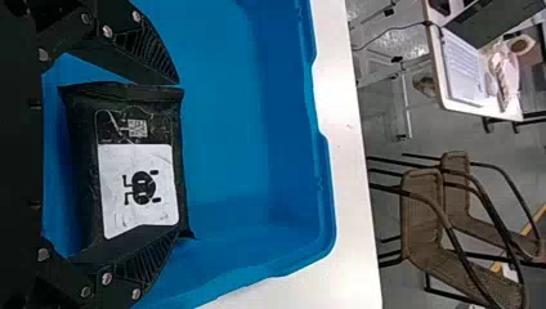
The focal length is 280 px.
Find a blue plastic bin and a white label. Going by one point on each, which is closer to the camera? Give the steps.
Blue plastic bin: pixel (240, 41), depth ≈ 32.5 cm
White label: pixel (135, 165), depth ≈ 20.7 cm
Comparison: 20.7 < 32.5
Answer: white label
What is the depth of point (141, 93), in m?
0.216
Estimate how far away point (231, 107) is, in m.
0.306
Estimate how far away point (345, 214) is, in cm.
41.8
